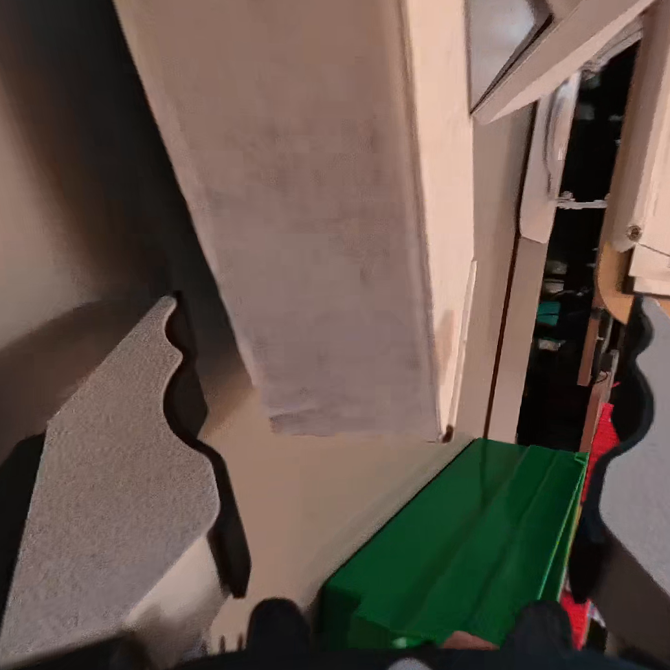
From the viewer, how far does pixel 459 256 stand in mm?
151

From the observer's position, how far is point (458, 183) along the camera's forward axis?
14.6 cm

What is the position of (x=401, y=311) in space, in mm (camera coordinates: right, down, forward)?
(16, -5, 115)

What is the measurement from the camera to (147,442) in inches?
3.43

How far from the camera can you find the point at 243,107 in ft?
0.315

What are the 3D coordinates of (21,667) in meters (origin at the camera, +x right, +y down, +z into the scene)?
(-0.032, 0.035, 0.061)

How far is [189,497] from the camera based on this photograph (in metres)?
0.077

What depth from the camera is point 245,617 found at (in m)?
0.222

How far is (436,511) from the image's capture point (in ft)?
1.128

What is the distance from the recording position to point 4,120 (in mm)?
114

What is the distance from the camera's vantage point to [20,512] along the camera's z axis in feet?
0.257
